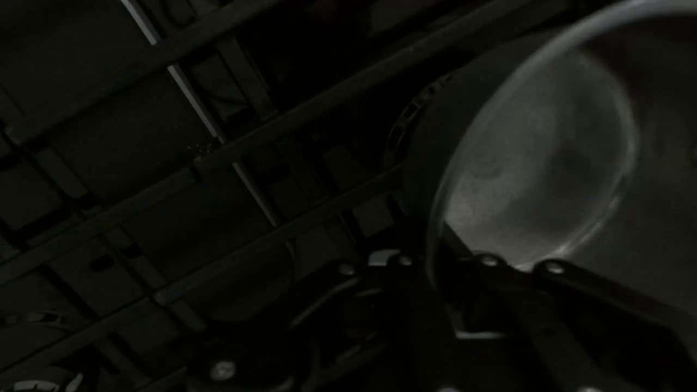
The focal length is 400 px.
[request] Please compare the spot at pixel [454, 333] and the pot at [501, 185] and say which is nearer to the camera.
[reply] the spot at pixel [454, 333]
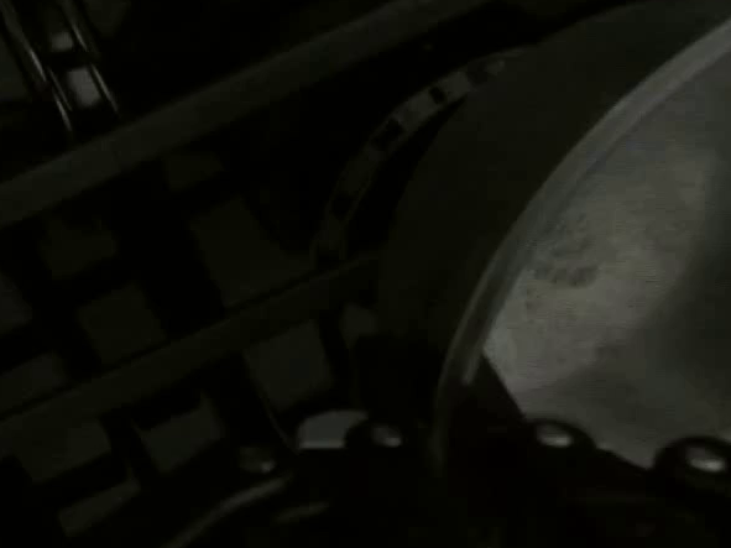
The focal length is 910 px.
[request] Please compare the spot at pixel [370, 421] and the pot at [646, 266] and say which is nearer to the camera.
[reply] the spot at pixel [370, 421]
